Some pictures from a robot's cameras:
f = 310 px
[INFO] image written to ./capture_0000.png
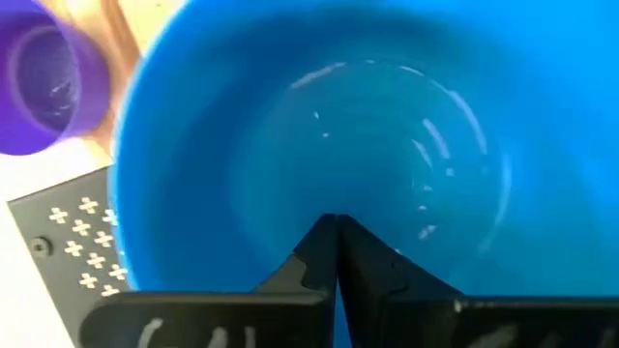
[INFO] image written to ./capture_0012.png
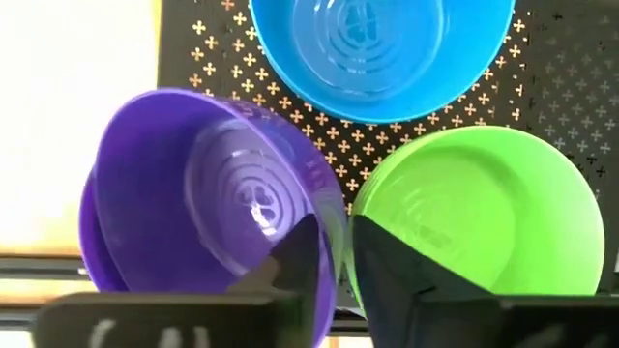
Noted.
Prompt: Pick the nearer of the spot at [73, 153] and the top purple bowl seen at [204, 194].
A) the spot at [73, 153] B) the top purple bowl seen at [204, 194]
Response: B

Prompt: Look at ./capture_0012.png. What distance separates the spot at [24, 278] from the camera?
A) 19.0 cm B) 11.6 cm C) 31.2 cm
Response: C

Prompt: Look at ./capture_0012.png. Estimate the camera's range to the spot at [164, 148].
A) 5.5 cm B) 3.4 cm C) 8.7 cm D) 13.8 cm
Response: D

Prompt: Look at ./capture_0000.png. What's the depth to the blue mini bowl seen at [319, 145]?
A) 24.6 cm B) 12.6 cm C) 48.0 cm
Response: B

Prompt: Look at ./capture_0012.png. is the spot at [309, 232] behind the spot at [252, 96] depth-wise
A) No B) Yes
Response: A

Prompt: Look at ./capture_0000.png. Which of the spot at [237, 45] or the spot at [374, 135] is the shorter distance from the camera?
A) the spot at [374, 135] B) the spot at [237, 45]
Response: B

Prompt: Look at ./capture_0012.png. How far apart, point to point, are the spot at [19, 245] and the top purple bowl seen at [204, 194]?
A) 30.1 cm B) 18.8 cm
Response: A

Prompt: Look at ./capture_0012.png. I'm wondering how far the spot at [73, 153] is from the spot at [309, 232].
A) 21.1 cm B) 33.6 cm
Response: B

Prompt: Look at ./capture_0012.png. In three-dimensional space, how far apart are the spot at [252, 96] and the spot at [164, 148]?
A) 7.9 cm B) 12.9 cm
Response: A

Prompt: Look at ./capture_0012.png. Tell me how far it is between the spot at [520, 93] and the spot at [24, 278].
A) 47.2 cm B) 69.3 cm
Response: A

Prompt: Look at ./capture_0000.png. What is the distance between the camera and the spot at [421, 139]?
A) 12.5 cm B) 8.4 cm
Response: A

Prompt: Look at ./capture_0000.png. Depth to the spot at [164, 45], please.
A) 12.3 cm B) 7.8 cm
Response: B

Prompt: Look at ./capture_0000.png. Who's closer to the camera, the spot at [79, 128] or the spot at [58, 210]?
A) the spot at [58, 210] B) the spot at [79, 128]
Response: A

